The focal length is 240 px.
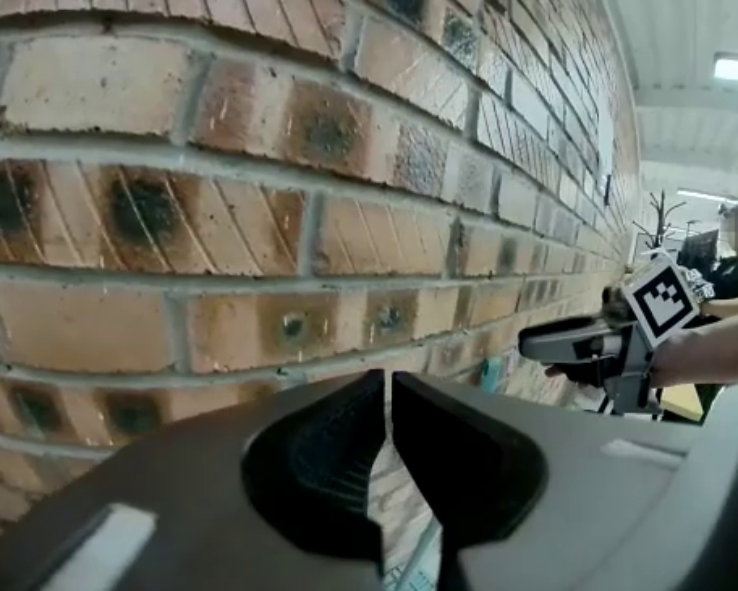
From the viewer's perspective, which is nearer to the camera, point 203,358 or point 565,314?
point 203,358

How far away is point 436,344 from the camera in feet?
0.77

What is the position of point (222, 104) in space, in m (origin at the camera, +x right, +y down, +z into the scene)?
(-0.074, -0.090, 0.087)

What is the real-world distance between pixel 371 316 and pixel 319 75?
0.16m

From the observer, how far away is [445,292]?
0.708 ft

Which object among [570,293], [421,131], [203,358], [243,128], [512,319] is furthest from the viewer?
[570,293]

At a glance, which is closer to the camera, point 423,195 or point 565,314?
point 423,195

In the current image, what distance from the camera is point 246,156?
0.10 meters

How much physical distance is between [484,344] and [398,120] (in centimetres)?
27.2

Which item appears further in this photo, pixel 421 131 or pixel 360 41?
pixel 421 131

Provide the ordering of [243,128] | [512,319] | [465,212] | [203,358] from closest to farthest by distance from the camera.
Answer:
[243,128], [203,358], [465,212], [512,319]

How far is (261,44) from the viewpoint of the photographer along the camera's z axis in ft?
0.27

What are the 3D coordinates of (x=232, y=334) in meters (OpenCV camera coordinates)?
(-0.078, 0.024, 0.132)

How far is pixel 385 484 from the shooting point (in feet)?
0.94

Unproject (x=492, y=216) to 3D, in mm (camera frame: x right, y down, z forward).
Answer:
(126, -78, 221)

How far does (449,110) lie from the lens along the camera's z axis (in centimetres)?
15.2

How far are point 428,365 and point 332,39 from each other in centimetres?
27.2

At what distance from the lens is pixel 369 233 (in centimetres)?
15.6

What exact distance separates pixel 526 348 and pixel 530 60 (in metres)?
0.36

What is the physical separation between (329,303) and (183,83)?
0.15m

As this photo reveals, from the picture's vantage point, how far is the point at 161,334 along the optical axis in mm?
111

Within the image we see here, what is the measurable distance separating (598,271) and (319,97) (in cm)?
106.8

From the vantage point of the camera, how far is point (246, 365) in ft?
0.47
